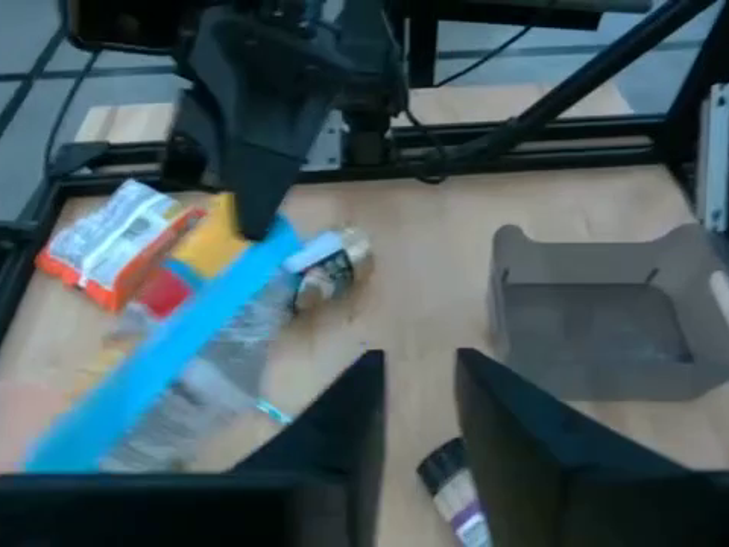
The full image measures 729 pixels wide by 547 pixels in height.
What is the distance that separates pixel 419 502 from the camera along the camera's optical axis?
0.37 m

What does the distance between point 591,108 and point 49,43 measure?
2874mm

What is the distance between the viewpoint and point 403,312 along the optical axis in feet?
1.56

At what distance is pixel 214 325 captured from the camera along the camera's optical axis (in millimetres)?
176

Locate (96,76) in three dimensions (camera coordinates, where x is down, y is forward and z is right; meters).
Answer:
(-0.946, 2.367, -1.289)

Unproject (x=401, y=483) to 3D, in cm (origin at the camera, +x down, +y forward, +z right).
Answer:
(16.4, 38.0, 2.9)

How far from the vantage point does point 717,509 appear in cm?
3.5

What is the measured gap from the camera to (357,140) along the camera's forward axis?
0.56 metres

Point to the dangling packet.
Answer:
[186,357]

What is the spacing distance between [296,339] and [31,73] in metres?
2.67

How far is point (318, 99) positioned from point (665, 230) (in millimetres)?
476

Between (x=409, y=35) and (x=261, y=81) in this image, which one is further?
(x=409, y=35)

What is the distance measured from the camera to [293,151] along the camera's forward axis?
0.639 ft

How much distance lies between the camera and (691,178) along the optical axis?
0.56 m

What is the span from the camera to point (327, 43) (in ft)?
0.65

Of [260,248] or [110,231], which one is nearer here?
[260,248]

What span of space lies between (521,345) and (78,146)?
0.57 m

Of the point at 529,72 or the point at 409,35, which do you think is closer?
the point at 409,35
